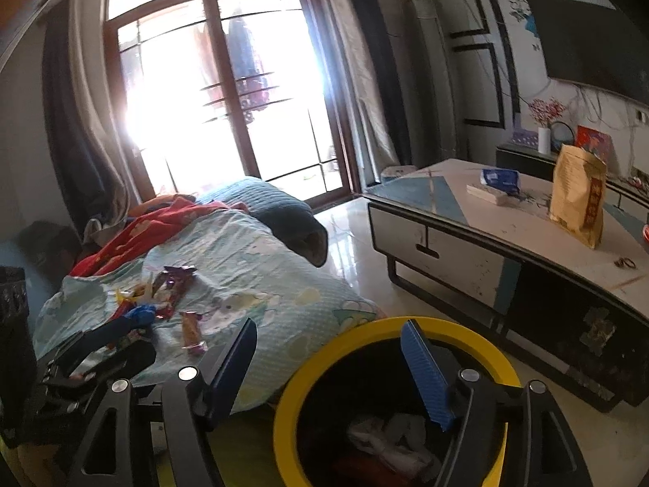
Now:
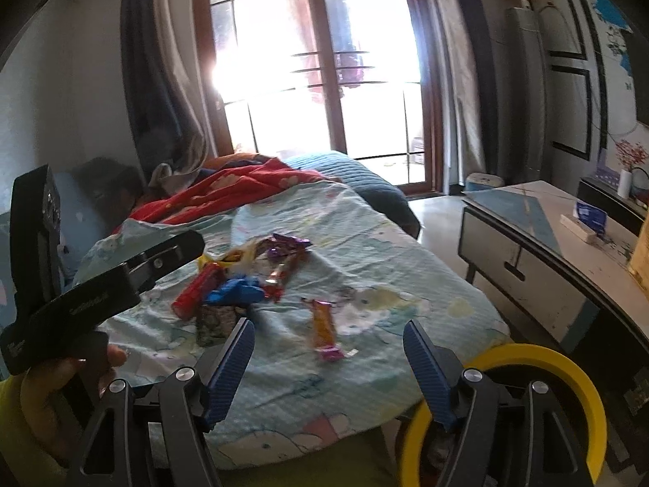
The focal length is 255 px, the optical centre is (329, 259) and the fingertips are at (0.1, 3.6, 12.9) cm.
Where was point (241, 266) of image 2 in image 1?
[144, 298]
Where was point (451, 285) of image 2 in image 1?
[303, 278]
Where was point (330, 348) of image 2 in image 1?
[194, 346]
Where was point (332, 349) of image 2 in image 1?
[195, 346]
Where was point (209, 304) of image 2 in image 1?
[123, 331]
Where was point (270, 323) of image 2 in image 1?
[162, 336]
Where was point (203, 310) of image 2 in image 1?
[119, 337]
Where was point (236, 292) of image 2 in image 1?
[136, 318]
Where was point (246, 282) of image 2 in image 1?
[142, 309]
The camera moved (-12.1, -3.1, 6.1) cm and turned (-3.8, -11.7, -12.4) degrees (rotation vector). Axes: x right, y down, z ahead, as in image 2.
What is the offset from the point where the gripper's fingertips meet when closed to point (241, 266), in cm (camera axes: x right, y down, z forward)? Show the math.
Same point in image 1: (144, 298)
Lens distortion: too large to triangulate
Depth ≈ 35.2 cm
Right of the camera ≈ -12.7 cm
Down from the camera ≈ 1.0 cm
Offset = (right, down, depth) − fingertips = (-12.7, 1.0, 35.2) − (0.1, 3.6, 12.9) = (-12.8, -2.6, 22.3) cm
Between the fingers? no
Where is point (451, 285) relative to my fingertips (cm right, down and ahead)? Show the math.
Same point in image 1: (303, 278)
Lens distortion: too large to triangulate
Depth ≈ 29.4 cm
Right of the camera ≈ 15.5 cm
Down from the camera ≈ 3.3 cm
Offset = (right, down, depth) − fingertips = (15.5, 3.3, 29.4) − (0.1, 3.6, 12.9) = (15.4, -0.3, 16.5) cm
Between the fingers? no
